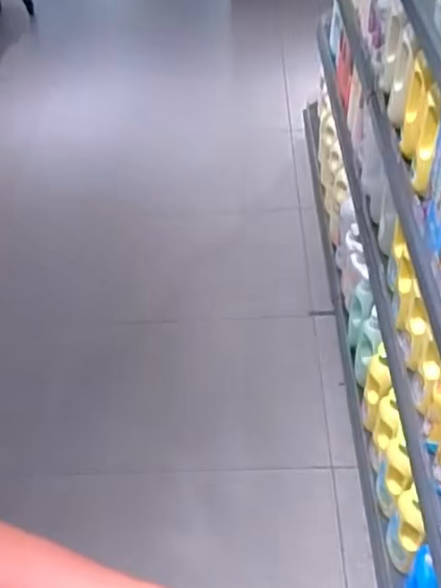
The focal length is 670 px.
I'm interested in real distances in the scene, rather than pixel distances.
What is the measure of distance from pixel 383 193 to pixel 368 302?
285 mm

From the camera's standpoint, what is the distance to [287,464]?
1842 millimetres

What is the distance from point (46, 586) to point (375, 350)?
140.0 centimetres

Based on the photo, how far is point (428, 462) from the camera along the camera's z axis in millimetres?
1269

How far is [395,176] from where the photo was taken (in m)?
1.589

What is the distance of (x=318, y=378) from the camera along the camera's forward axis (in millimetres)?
2093

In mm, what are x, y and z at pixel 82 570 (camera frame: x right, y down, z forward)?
(-85, 173, 400)

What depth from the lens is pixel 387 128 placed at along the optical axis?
1647mm

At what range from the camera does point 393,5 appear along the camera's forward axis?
1661 millimetres

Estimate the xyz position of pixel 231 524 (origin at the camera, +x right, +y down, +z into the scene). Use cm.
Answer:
(3.3, 65.8, 184.5)

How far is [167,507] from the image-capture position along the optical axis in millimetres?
1902

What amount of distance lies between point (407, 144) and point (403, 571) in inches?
35.66

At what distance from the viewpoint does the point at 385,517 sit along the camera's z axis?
1520mm

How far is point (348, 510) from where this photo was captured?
5.643ft

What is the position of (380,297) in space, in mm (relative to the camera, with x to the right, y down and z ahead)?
(408, 19, 1719)
